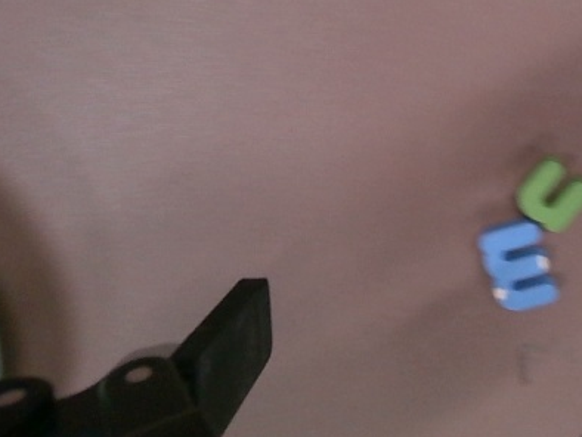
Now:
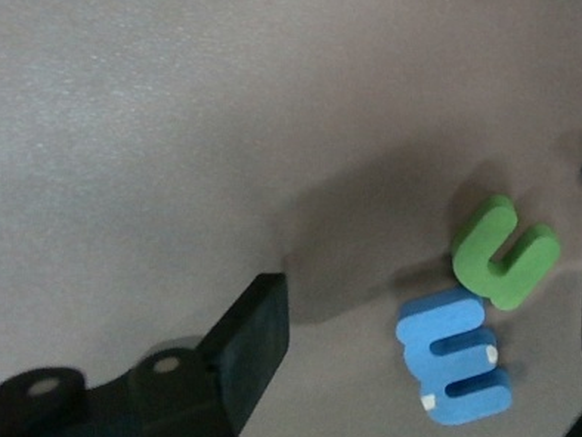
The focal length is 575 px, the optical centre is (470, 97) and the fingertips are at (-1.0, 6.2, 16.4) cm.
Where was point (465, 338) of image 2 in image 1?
[526, 250]
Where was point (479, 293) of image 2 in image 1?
[536, 219]
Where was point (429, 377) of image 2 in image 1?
[500, 275]
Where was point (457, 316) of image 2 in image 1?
[520, 234]
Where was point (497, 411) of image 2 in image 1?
[548, 302]
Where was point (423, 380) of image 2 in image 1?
[496, 277]
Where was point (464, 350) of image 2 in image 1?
[525, 258]
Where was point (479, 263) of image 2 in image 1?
[535, 200]
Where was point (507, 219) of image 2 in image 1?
[555, 171]
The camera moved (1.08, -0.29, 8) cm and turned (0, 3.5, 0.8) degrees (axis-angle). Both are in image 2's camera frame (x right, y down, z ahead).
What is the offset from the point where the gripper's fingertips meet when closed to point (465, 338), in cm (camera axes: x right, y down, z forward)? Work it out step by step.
In image 1: (526, 250)
Lens distortion: small
Corrected for the turn = (526, 250) rotated by (0, -3.5, -0.8) degrees = (493, 249)
Disparity in y = 249 - 338 = -89 px
Pixels from centre = 249 - 97 = 152 px
Depth = (focal length × move down - pixels from centre × move ahead) / disparity = (575 × (-0.29) - 152 × 8) / (-89) = (-166.75 - 1216) / (-89) = -1382.75 / (-89) = 15.5 cm
Right of the camera = (x - centre x) × depth / focal length = (465 - 470) × 15.5 / 575 = -0.1 cm
Down from the camera = (y - centre y) × depth / focal length = (338 - 97) × 15.5 / 575 = 6.5 cm
From the fingertips = (right, down, depth) - fingertips = (-0.1, 6.5, 15.5) - (-1.0, 6.2, 16.4) = (0.9, 0.3, -0.9) cm
Is that point where the fingertips would close? yes
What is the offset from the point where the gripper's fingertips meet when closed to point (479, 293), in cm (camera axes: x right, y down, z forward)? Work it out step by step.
In image 1: (536, 219)
Lens distortion: small
Corrected for the turn = (536, 219) rotated by (0, -3.5, -0.8) degrees = (502, 218)
Disparity in y = 218 - 293 = -75 px
Pixels from centre = 218 - 97 = 121 px
Depth = (focal length × move down - pixels from centre × move ahead) / disparity = (575 × (-0.29) - 121 × 8) / (-75) = (-166.75 - 968) / (-75) = -1134.75 / (-75) = 15.1 cm
Right of the camera = (x - centre x) × depth / focal length = (479 - 470) × 15.1 / 575 = 0.2 cm
Down from the camera = (y - centre y) × depth / focal length = (293 - 97) × 15.1 / 575 = 5.1 cm
From the fingertips = (right, down, depth) - fingertips = (0.2, 5.1, 15.1) - (-1.0, 6.2, 16.4) = (1.2, -1.1, -1.3) cm
Is that point where the fingertips would close? maybe
